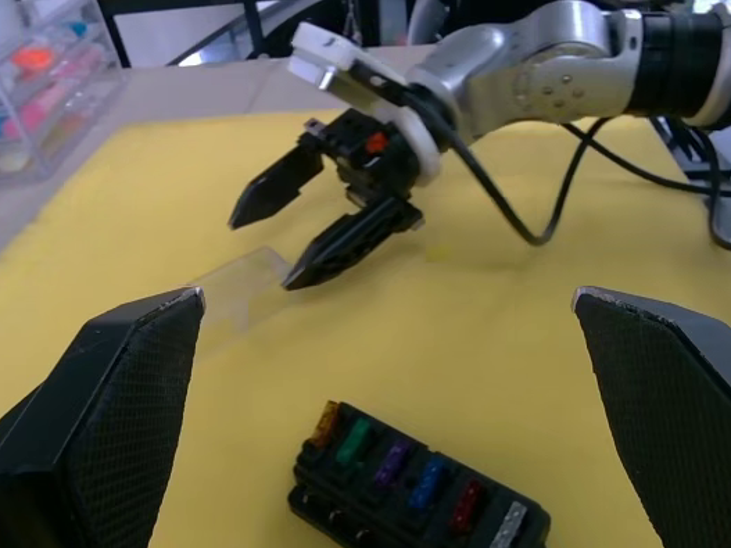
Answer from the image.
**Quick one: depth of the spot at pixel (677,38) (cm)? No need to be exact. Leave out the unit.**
30

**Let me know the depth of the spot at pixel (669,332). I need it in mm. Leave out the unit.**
77

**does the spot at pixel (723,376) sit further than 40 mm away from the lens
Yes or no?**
yes

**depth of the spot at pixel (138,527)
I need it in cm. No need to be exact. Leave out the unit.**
7

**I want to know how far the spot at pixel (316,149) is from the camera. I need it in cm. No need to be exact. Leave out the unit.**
34

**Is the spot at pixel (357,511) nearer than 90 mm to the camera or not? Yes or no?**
no

